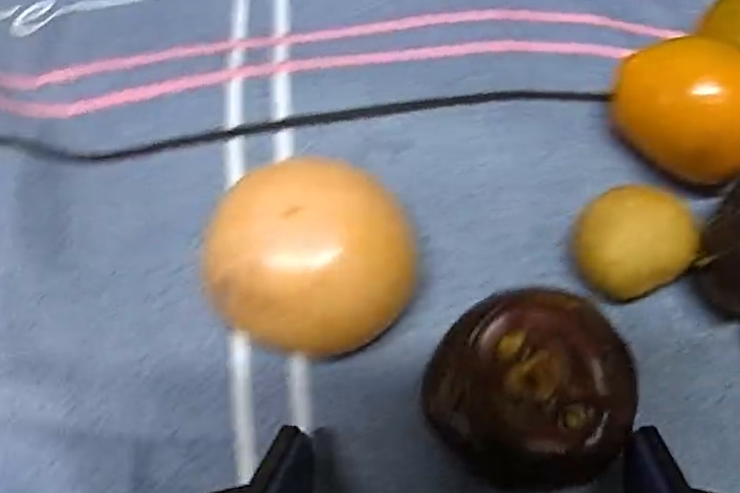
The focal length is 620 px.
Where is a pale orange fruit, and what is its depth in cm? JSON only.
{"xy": [311, 257], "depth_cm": 11.7}
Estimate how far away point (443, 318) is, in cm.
14.1
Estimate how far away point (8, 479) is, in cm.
11.0
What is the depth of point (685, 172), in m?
0.15
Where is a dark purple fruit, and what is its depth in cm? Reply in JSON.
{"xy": [531, 388], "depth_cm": 11.3}
